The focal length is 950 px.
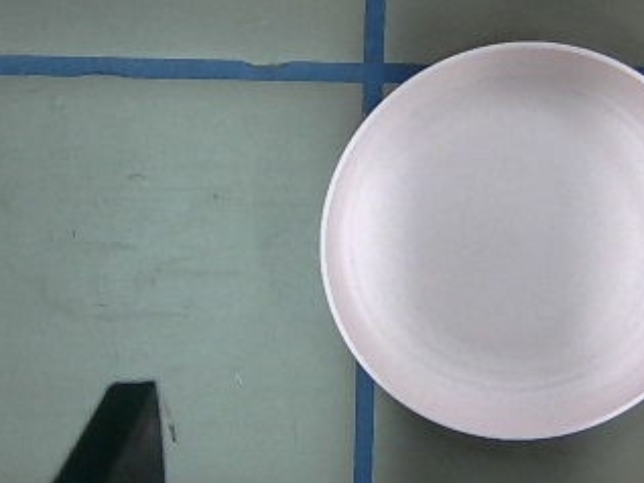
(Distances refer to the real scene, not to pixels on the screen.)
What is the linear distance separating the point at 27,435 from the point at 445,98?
286 mm

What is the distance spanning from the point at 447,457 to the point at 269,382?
0.341 ft

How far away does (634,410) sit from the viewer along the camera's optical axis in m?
0.503

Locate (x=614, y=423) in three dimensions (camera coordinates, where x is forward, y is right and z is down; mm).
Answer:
(505, 155, 96)

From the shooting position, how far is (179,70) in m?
0.469

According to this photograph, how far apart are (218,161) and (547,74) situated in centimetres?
16.8

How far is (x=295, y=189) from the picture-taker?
482 millimetres

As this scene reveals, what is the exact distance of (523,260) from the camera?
18.95 inches

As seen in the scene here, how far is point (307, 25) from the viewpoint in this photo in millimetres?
461

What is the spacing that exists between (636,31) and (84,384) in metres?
0.337

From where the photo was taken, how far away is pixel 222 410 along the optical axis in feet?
1.692

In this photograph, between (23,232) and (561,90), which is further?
(23,232)

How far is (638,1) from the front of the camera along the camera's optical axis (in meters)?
0.448

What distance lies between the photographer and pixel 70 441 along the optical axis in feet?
1.723

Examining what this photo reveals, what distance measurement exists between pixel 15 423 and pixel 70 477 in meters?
0.432

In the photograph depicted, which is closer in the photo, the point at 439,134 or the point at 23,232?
the point at 439,134

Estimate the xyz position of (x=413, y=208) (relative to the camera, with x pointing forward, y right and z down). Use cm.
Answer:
(47.6, 4.6, -1.7)

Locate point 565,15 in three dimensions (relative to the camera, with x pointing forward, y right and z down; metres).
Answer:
(0.452, 0.119, -0.110)

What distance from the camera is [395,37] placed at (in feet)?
1.509
